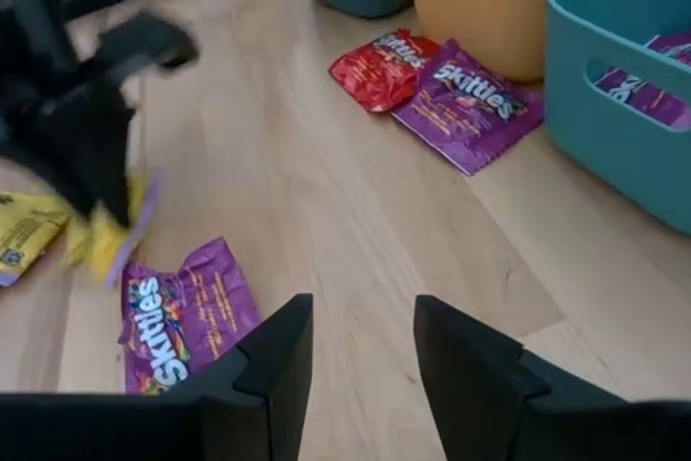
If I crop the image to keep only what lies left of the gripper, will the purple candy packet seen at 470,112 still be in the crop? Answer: no
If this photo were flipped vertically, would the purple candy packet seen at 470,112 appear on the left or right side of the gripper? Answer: right
